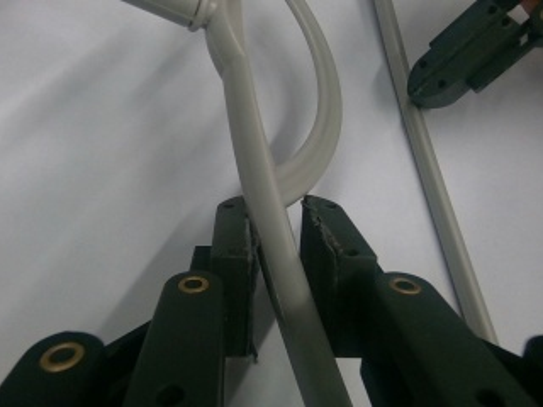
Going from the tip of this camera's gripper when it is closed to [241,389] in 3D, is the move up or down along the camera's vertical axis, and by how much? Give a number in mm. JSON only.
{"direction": "down", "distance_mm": 43}

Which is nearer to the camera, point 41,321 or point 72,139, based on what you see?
point 41,321

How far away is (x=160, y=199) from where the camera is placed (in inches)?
4.92

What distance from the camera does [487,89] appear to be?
19.5cm

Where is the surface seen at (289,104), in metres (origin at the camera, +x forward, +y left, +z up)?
(0.160, -0.007, 0.043)

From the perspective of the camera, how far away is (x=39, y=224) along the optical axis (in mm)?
111

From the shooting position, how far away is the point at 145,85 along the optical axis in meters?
0.146

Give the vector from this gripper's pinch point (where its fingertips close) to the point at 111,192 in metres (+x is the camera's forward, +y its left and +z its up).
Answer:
(0.008, 0.056, 0.011)

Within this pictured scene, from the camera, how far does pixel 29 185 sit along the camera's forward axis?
11.6 centimetres

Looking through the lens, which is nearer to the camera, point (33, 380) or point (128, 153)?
point (33, 380)

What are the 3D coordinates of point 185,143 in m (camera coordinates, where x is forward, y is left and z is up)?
(0.138, 0.033, 0.023)

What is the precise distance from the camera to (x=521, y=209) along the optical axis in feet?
0.542

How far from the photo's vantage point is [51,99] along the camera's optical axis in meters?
0.133

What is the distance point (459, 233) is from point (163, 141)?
0.120m

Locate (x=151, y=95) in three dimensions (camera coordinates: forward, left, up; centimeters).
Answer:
(14.5, 4.8, 4.3)

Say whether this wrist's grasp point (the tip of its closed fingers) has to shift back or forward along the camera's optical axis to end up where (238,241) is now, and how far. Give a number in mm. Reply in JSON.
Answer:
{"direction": "back", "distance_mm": 34}

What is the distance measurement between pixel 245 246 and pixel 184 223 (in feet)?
0.168

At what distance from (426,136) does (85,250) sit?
0.145 metres

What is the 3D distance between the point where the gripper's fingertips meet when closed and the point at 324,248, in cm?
3.3

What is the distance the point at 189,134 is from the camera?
0.460 feet

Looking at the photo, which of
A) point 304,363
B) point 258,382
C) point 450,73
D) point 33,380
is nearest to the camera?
point 33,380

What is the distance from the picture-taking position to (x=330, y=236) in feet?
0.274

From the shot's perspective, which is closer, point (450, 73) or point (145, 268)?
point (145, 268)

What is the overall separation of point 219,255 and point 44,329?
6.3 centimetres

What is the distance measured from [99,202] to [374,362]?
96 mm

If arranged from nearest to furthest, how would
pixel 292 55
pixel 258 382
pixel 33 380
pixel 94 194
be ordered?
pixel 33 380
pixel 258 382
pixel 94 194
pixel 292 55
